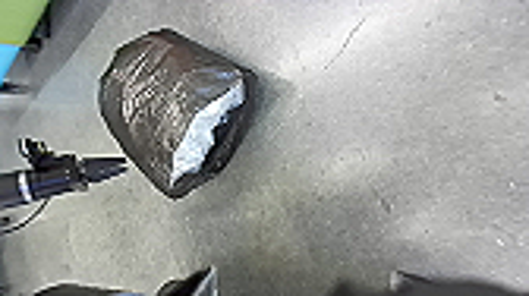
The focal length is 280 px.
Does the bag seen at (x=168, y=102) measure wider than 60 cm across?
nope
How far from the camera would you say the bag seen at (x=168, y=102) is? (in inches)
Maybe 19.7 in.
